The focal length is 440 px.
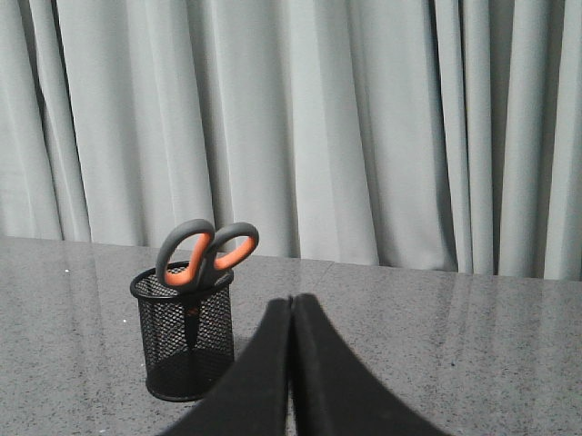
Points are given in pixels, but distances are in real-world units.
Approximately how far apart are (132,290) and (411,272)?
411 mm

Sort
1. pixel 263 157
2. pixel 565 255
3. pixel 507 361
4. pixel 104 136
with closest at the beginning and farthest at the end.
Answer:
pixel 507 361
pixel 565 255
pixel 263 157
pixel 104 136

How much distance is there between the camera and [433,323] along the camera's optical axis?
0.497m

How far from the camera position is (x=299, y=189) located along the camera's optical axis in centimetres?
71.2

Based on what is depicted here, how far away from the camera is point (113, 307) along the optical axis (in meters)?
0.573

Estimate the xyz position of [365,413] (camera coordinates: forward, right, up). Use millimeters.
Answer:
(65, 10, -30)

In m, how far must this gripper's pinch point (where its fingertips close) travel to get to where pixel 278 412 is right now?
0.052

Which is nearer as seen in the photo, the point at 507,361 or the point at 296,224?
the point at 507,361

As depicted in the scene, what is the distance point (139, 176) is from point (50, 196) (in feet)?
0.640

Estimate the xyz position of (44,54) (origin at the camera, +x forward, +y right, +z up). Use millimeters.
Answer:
(801, -446, 274)

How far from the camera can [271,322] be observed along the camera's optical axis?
9.7cm

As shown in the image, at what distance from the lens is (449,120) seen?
0.623 meters

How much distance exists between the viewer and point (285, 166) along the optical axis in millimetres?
735

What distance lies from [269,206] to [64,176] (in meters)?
0.416

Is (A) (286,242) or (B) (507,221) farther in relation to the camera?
(A) (286,242)

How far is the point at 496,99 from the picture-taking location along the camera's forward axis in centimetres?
61.7

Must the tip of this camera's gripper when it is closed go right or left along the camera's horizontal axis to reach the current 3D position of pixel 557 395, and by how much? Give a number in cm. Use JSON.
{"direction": "right", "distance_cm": 21.6}

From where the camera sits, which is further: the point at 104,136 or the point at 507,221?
the point at 104,136

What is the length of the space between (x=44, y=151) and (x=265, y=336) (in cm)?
92.3

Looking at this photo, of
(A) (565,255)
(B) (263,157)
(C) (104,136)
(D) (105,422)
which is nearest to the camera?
(D) (105,422)

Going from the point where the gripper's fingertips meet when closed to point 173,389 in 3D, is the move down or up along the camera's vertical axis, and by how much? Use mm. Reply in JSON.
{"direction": "down", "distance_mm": 121}

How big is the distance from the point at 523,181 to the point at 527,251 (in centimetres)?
10.3

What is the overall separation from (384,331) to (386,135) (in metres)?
0.315

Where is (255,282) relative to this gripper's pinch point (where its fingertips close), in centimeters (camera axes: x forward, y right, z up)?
(52.0, -5.7, -7.3)

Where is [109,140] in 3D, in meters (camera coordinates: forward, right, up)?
(0.805, -0.332, 0.123)

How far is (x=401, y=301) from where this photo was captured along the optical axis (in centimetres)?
55.8

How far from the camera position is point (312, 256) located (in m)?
0.726
